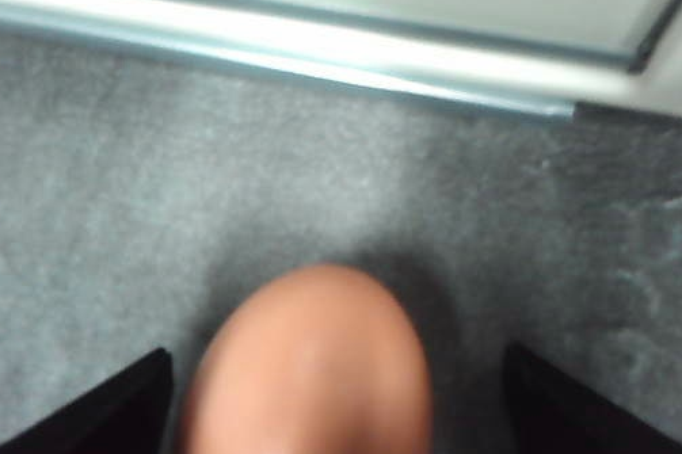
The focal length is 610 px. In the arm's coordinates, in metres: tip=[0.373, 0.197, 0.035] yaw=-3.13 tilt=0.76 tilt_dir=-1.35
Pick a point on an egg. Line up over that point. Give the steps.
Egg: at (305, 404)
Spot straight below the gripper: (341, 365)
Gap right in the picture ≈ -0.001 m
Gap up in the picture ≈ -0.009 m
Picture right, in the arm's axes = (cos(yaw), sin(yaw)) = (cos(-3.13), sin(-3.13)) = (-1.000, -0.012)
Picture up, in the arm's axes = (-sin(yaw), cos(yaw)) = (0.012, -1.000)
Move = gap right * picture right + gap up * picture up = -0.001 * (-1.000, -0.012) + (-0.009) * (0.012, -1.000) = (0.001, 0.009) m
Goal = tip + move = (0.373, 0.197) + (0.001, 0.009) = (0.374, 0.206) m
Distance to move = sqrt(0.001^2 + 0.009^2) = 0.009 m
Lined up before the move (within 0.02 m)? 0.009 < 0.02, so yes
